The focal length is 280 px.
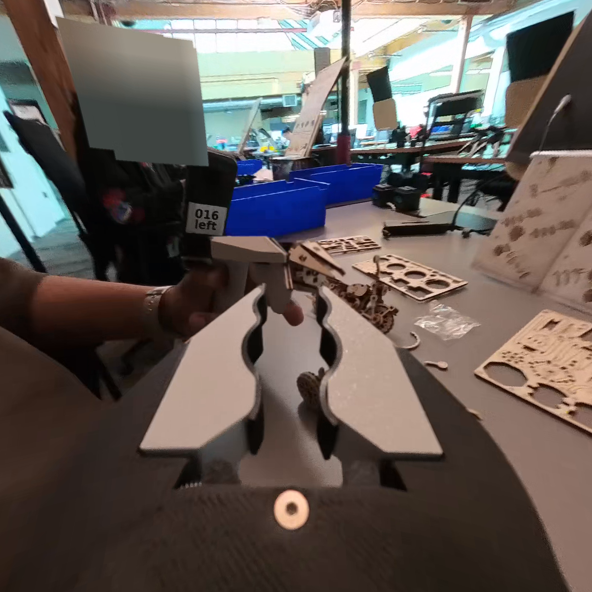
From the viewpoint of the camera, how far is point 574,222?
364mm

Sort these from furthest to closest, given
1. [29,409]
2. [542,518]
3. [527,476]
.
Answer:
[29,409] → [527,476] → [542,518]

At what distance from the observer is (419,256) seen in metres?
0.536

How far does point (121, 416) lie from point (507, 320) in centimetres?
40.2

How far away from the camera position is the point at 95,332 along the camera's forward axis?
328 millimetres

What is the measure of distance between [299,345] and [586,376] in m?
0.268

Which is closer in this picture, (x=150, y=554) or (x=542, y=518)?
(x=150, y=554)

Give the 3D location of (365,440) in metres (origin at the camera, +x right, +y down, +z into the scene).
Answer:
(0.016, 0.034, 0.063)

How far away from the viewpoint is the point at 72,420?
239 millimetres

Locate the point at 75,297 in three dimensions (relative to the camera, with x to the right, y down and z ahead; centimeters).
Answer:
(-25.4, 0.4, 32.6)

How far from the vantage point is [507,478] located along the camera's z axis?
0.186ft

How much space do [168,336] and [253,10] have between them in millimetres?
6887

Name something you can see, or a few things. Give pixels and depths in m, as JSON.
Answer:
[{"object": "small wooden gear", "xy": [307, 388], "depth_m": 0.241}, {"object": "wooden motorcycle model", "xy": [365, 300], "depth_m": 0.350}, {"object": "open instruction booklet", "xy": [560, 238], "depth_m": 0.373}]

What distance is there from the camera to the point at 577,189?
36.5cm

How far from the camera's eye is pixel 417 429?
2.59 inches

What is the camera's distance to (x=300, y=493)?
0.164ft

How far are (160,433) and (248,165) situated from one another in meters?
1.980

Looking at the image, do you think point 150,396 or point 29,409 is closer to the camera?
point 150,396
